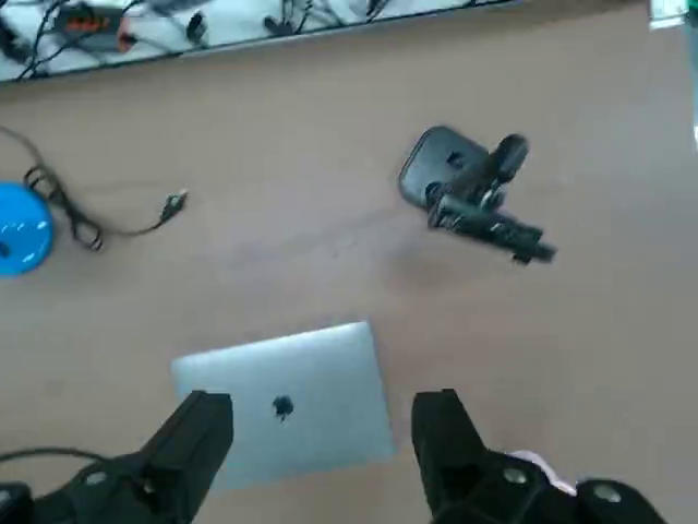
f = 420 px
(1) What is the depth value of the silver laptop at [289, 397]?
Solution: Roughly 633 mm.
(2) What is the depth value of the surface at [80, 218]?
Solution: Somewhere near 628 mm.
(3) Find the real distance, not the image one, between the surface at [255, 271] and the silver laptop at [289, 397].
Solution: roughly 197 mm
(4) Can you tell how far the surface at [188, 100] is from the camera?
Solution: That's 627 mm.
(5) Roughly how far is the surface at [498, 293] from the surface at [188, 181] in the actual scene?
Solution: Straight line: 500 mm.
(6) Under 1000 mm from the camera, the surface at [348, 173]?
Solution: yes
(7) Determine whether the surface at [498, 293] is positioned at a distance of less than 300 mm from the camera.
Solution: no
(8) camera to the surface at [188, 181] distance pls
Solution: Roughly 630 mm from the viewpoint.
